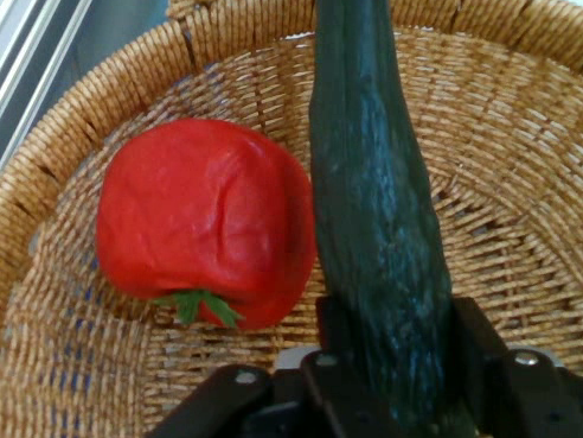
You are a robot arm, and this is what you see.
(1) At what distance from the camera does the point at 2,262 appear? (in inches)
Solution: 9.1in
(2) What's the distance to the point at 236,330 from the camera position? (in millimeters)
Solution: 278mm
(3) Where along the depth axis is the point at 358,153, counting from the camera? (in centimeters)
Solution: 16.9cm
